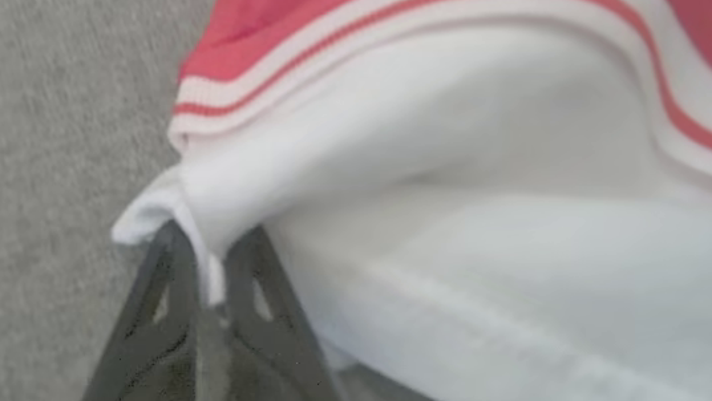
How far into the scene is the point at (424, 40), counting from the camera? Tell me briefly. 10.2 cm.
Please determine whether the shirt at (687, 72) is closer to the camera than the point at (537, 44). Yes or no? No
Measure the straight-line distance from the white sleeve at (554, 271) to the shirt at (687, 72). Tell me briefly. Somewhere around 4.7 cm.
